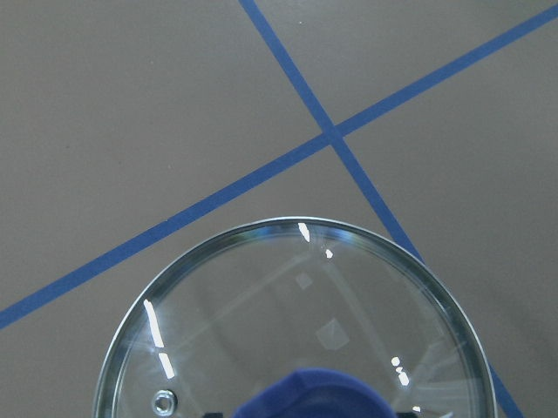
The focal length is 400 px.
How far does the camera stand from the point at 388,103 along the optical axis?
12.02 inches

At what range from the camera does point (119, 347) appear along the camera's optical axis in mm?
194

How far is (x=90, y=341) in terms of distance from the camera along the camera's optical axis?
10.05 inches

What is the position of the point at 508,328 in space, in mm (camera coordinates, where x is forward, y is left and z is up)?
(282, -161, -83)

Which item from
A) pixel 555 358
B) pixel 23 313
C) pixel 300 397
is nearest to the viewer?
pixel 300 397

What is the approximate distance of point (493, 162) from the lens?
1.000 ft

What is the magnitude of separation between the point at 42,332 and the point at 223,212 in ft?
0.45

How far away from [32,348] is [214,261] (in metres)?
0.14

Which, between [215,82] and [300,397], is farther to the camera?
[215,82]

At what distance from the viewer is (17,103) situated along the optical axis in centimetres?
27.9

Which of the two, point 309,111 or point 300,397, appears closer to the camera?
point 300,397

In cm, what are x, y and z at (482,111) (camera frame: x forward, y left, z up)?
(31.2, -15.7, 7.7)

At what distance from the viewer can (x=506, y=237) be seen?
0.967ft

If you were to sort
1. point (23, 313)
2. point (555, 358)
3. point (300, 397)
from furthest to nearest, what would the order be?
point (555, 358), point (23, 313), point (300, 397)

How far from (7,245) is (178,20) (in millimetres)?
197

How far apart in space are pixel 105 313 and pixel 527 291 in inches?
11.43

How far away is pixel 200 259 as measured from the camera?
210mm

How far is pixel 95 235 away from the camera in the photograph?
0.27 metres

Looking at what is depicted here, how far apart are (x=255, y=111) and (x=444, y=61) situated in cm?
15.5

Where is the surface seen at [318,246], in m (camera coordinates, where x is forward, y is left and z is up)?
(0.222, -0.022, -0.020)

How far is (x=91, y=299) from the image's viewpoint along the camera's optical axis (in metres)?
0.26

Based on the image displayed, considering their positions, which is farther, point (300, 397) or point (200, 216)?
point (200, 216)

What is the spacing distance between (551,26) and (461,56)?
3.47 inches
